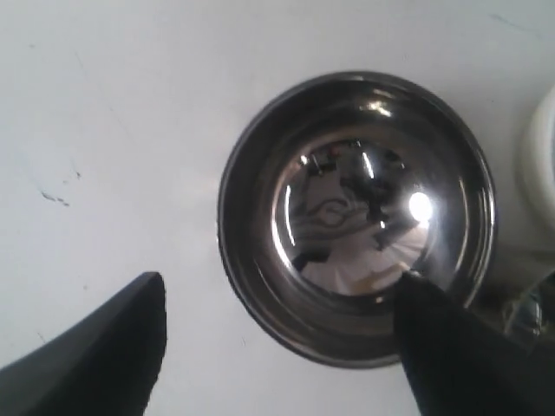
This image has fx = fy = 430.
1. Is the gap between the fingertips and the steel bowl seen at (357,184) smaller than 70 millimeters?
no
